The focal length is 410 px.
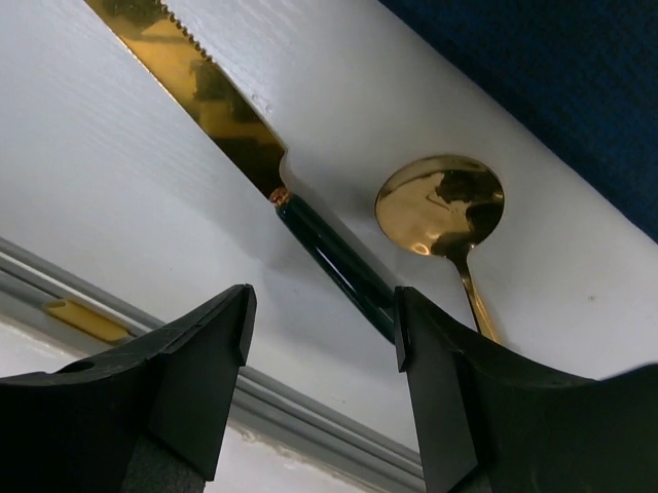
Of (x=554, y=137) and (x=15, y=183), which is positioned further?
(x=15, y=183)

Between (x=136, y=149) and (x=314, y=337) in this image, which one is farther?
(x=314, y=337)

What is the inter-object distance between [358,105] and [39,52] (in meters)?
0.10

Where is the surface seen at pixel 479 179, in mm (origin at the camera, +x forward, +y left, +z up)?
(123, -43, 20)

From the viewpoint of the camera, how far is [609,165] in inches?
4.75

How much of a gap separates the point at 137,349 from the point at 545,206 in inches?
4.98

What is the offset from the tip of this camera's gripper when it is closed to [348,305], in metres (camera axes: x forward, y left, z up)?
(0.021, -0.010, -0.007)

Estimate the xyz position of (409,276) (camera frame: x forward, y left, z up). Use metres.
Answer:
(0.157, -0.028, -0.013)

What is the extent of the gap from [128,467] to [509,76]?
0.12 metres

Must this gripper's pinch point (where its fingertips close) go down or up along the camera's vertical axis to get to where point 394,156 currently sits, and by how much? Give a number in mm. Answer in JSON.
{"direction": "up", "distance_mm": 47}

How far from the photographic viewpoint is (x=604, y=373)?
0.18 m

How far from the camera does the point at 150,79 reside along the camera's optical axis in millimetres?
122

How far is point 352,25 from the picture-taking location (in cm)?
10.7

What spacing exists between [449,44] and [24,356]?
0.25 meters

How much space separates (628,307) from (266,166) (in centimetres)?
14.7

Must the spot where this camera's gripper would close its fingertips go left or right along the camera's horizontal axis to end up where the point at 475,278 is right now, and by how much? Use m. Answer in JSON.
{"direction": "right", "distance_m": 0.058}

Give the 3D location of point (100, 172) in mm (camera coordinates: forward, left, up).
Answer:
(144, 86, 26)

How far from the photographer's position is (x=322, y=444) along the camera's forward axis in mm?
245

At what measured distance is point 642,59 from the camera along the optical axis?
0.10 metres

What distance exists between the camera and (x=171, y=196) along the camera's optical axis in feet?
0.48

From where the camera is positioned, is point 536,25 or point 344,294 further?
point 344,294

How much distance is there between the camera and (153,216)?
0.15m

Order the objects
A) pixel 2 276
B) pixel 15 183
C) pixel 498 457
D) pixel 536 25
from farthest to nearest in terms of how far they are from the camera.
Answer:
pixel 2 276 → pixel 15 183 → pixel 536 25 → pixel 498 457

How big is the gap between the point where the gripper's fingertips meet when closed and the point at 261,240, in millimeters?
31

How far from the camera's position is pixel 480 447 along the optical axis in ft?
0.21

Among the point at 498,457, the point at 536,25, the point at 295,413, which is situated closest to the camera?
the point at 498,457

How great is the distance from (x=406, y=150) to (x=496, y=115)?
0.091 feet
